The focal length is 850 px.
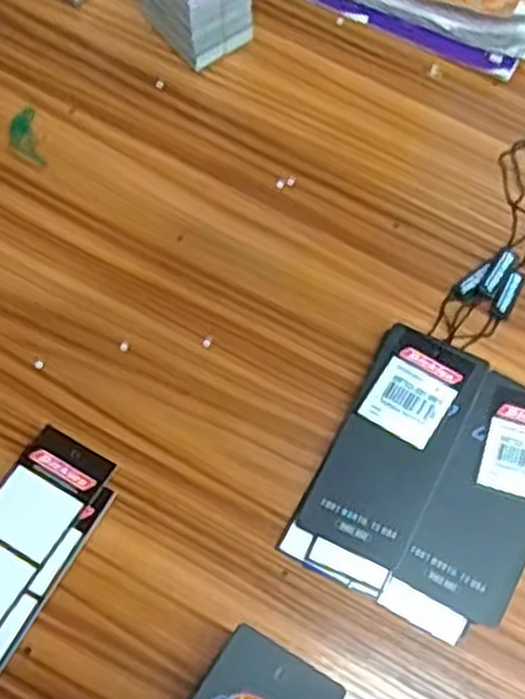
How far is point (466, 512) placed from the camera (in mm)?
371

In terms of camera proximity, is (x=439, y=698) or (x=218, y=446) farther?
(x=218, y=446)

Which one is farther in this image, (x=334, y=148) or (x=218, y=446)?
(x=334, y=148)

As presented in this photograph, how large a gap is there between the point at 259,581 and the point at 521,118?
0.286 meters

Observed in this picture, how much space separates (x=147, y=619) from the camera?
35.6 centimetres

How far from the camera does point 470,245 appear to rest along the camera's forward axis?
438 mm

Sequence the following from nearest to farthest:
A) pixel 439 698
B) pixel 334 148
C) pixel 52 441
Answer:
pixel 439 698 → pixel 52 441 → pixel 334 148

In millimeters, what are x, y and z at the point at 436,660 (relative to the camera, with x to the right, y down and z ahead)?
(74, 132, 347)

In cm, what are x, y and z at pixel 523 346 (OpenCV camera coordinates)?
(12.6, -0.1, 40.9)

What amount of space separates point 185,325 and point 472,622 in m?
0.194

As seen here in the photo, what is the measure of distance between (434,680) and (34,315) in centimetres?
25.3

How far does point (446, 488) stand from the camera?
375 mm

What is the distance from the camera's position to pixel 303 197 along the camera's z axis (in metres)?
0.454

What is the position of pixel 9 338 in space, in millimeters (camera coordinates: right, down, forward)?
(-120, -4, 417)

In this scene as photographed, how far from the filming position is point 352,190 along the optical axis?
45.5 cm

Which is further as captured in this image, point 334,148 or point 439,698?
point 334,148

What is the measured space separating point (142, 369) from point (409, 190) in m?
0.168

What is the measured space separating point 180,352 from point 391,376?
0.102 m

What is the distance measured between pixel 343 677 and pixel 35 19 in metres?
0.396

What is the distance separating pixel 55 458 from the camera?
1.228 ft

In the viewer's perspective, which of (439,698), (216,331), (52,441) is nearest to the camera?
(439,698)

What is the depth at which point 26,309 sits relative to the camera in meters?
0.426

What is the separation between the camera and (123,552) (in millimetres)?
363
